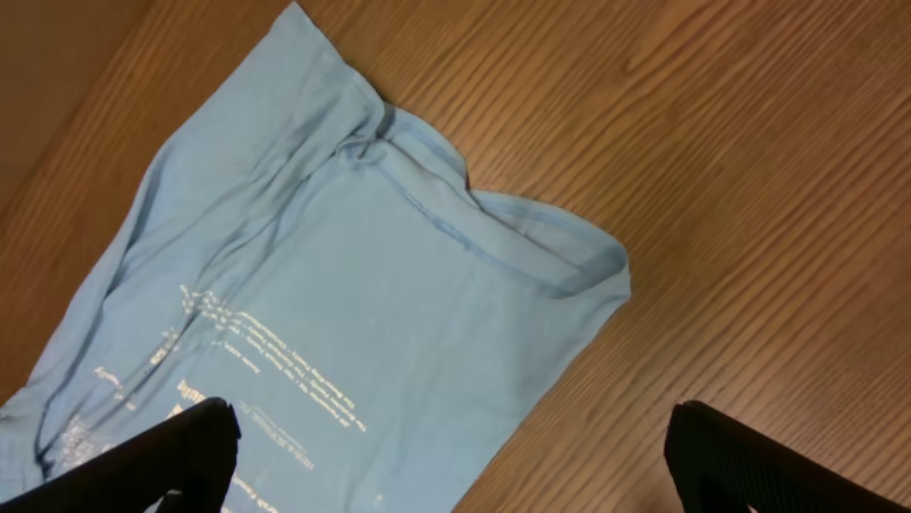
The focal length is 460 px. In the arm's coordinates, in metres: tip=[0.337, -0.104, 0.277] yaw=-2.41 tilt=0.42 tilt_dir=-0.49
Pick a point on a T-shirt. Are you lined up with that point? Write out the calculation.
T-shirt: pixel (343, 292)
Going straight down, the gripper lands at: (505, 284)
Offset right in the image ≈ -0.141 m
Offset up in the image ≈ -0.010 m
Image right, in the arm's axes = (cos(yaw), sin(yaw)) = (cos(-2.41), sin(-2.41)) = (-0.744, -0.668)
Image up, in the arm's axes = (-sin(yaw), cos(yaw)) = (0.668, -0.744)
Move = offset right × image right + offset up × image up = -0.141 × (-0.744, -0.668) + (-0.010) × (0.668, -0.744) = (0.098, 0.102) m
Target = tip + move = (0.337, -0.104) + (0.098, 0.102) = (0.435, -0.002) m
Distance to move = √(0.098² + 0.102²) = 0.141 m
Lined up (within 0.02 m)? 0.141 ≥ 0.02, so no
